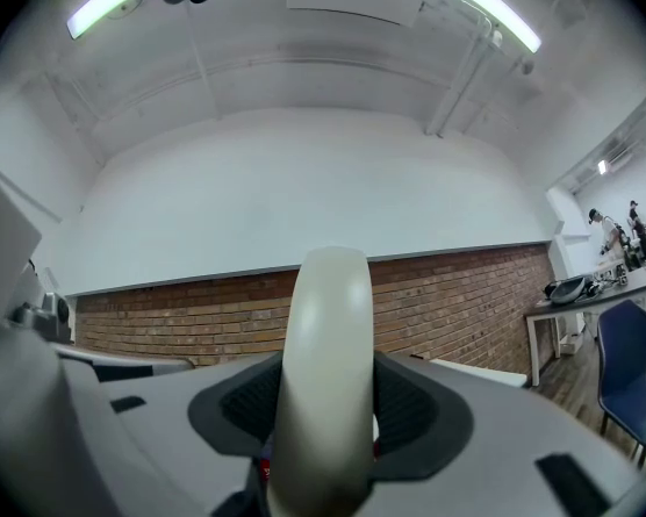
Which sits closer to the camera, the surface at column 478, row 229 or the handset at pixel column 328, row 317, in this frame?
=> The handset at pixel column 328, row 317
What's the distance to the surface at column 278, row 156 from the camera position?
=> 1200 mm
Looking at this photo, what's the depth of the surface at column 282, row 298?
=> 988 mm
